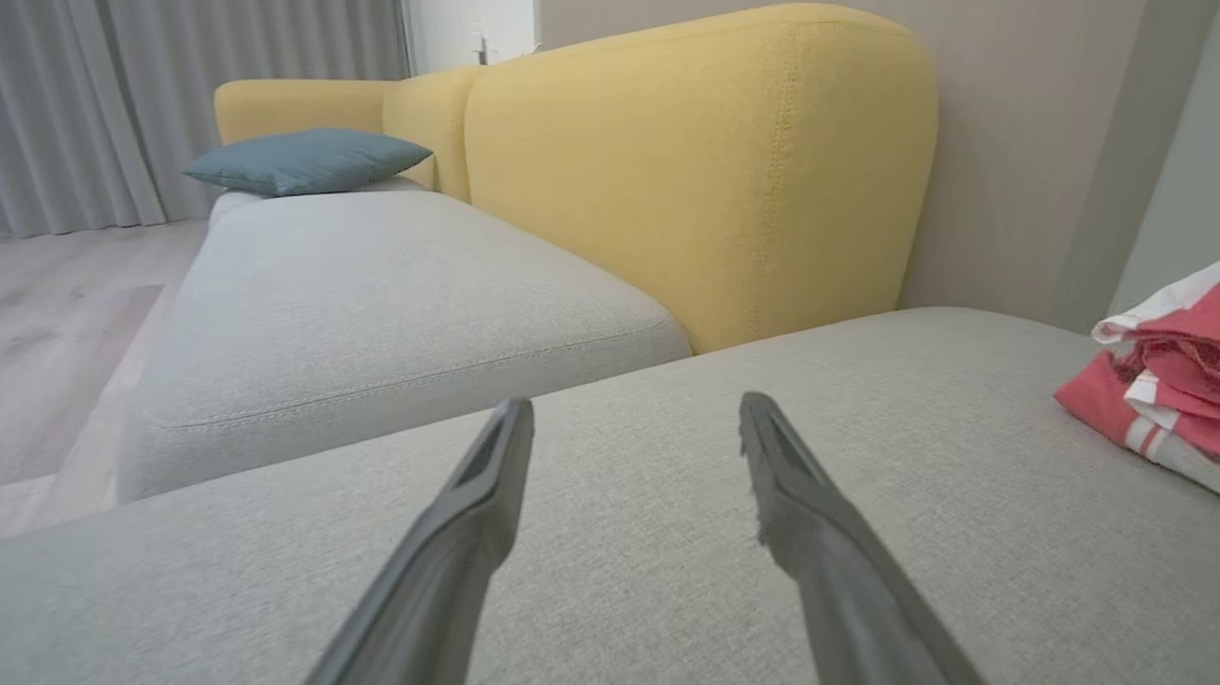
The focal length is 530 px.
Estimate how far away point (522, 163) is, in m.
1.081
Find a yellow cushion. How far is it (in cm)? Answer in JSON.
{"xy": [701, 147], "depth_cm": 61.2}
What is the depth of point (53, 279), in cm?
179.7
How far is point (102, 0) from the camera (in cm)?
229.3
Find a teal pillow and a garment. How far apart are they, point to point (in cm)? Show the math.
Teal pillow: at (324, 158), depth: about 134.1 cm
Garment: at (1199, 393), depth: about 26.2 cm
Difference across the image: about 122.7 cm
Depth difference = 134.1 - 26.2 = 107.9 cm
Distance = sqrt(difference across the image^2 + depth difference^2) = sqrt(122.7^2 + 107.9^2) = 163.4 cm
